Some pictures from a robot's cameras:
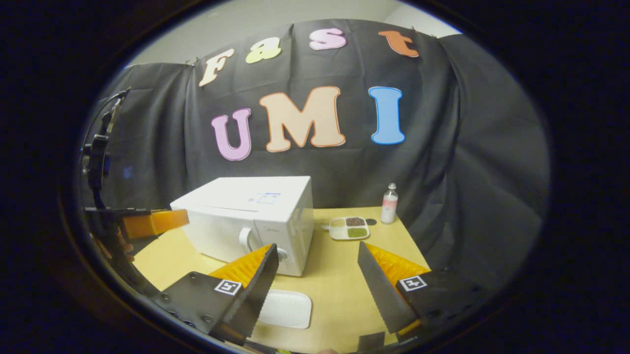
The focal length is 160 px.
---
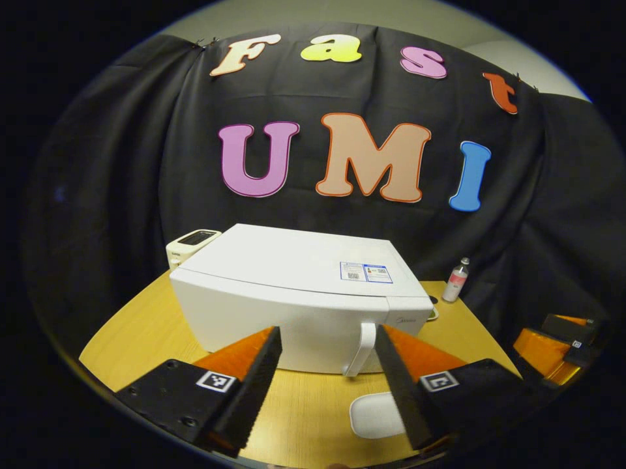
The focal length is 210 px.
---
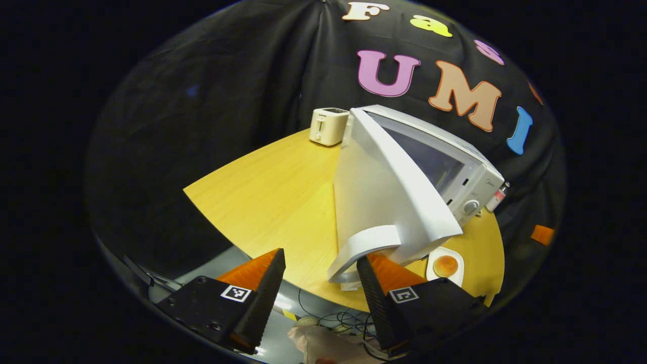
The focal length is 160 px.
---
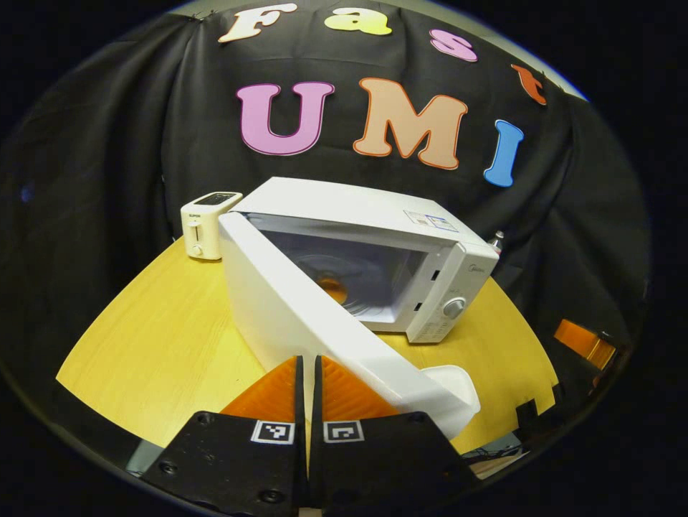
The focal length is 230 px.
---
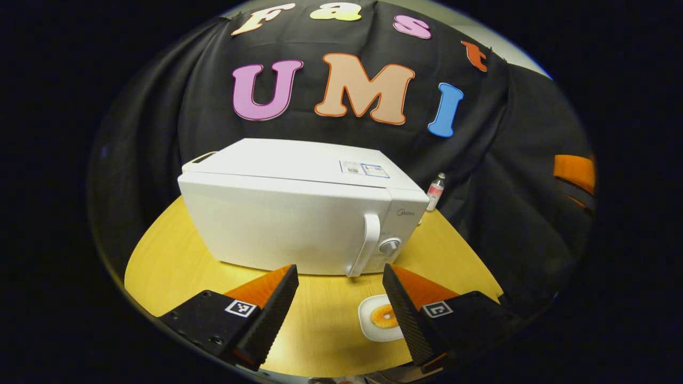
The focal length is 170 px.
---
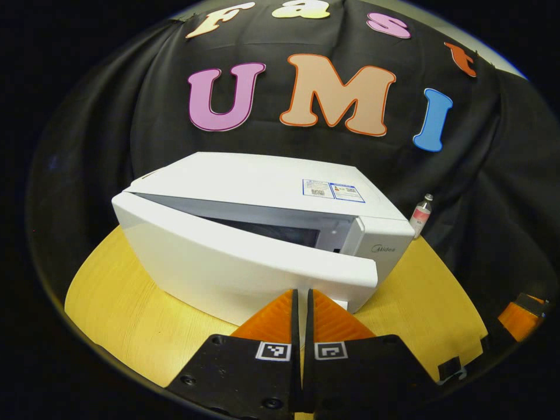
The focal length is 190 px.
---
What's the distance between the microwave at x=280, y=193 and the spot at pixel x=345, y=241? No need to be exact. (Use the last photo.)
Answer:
Close to 4 inches.
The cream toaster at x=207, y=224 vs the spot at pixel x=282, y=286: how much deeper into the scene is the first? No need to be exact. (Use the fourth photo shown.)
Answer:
About 13 inches further away.
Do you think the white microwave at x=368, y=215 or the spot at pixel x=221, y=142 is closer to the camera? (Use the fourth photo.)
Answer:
The white microwave at x=368, y=215 is closer.
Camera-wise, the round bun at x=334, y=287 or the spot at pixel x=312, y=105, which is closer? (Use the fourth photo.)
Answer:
The round bun at x=334, y=287 is closer to the camera.
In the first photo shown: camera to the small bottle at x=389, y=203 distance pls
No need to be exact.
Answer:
Close to 23 inches.
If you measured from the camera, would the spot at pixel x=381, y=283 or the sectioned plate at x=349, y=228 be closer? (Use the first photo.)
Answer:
The spot at pixel x=381, y=283 is closest.
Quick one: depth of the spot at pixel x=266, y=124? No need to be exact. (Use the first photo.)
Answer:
Somewhere near 27 inches.
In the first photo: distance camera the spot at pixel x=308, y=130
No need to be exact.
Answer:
About 26 inches.
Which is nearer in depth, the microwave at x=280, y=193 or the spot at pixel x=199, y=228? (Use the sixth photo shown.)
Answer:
The spot at pixel x=199, y=228 is closer.
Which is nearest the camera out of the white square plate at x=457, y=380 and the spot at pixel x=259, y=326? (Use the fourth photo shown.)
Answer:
Going with the spot at pixel x=259, y=326.
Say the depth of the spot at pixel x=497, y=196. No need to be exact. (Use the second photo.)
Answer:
Approximately 20 inches.
